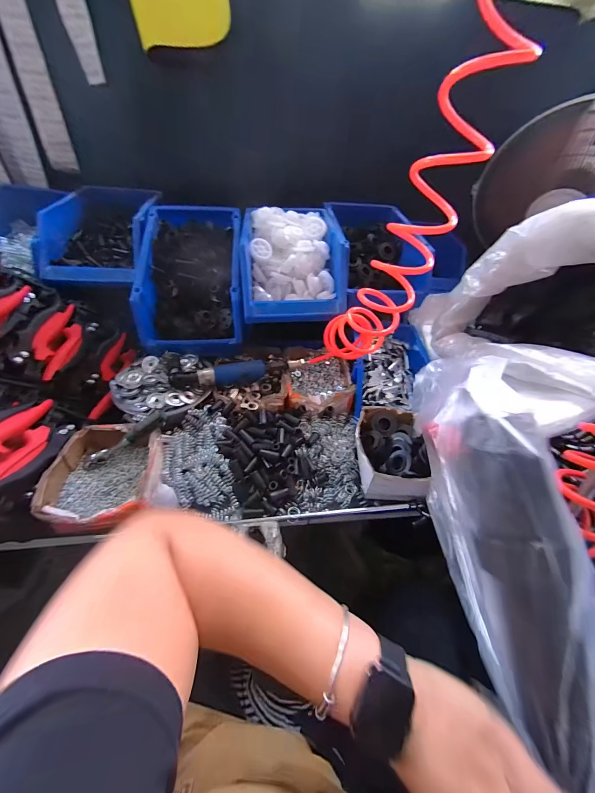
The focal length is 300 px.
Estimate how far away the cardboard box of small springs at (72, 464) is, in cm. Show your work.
Opposite edges: (37, 484), (158, 484)
True size ≈ 18.7 cm
Apparent size = 158 − 37 = 121 px
Distance = focal length × true size / apparent size = 300 × 18.7 / 121 = 46.4 cm
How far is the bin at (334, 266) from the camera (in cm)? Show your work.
Opposite edges: (296, 208), (296, 323)
True size ≈ 24.1 cm
Apparent size = 323 − 208 = 115 px
Distance = focal length × true size / apparent size = 300 × 24.1 / 115 = 62.9 cm
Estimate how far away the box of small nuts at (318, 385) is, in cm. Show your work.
Opposite edges: (281, 384), (354, 385)
True size ≈ 15.1 cm
Apparent size = √((354 − 281)² + (385 − 384)²) = 73 px
Distance = focal length × true size / apparent size = 300 × 15.1 / 73 = 62.1 cm
